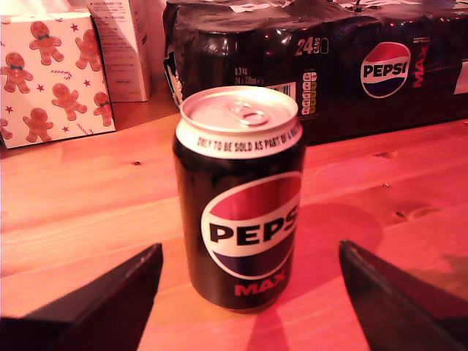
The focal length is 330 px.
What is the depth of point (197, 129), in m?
0.139
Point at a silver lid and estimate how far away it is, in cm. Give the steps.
Location: (238, 109)
Edge pixels: (181, 112), (297, 106)
Size in pixels = √((297 - 181)² + (112 - 106)²) = 116 px
Real size ≈ 5.3 cm
Depth = focal length × real size / size in pixels = 330 × 5.3 / 116 = 15.1 cm
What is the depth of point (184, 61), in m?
0.324
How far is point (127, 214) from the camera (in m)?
0.266
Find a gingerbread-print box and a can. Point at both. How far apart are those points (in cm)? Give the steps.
Gingerbread-print box: at (54, 98), depth ≈ 34.5 cm
Can: at (239, 146), depth ≈ 13.4 cm
Gap across the image ≈ 20.4 cm
Depth gap = 34.5 - 13.4 = 21.1 cm
Distance = √(gap across the image² + depth gap²) = √(20.4² + 21.1²) = 29.3 cm
